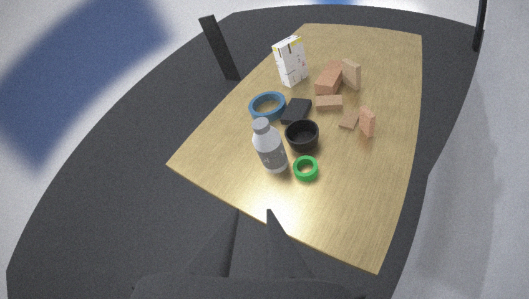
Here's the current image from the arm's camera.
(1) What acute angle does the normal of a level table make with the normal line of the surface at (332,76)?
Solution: 0°
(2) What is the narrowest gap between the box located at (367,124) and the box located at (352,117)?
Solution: 0.7cm
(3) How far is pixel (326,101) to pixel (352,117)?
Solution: 7.6cm
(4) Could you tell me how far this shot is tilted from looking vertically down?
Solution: 42°
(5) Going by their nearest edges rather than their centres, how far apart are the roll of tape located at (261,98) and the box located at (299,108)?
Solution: 0.7cm
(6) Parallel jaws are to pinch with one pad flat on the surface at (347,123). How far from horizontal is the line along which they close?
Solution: 89°
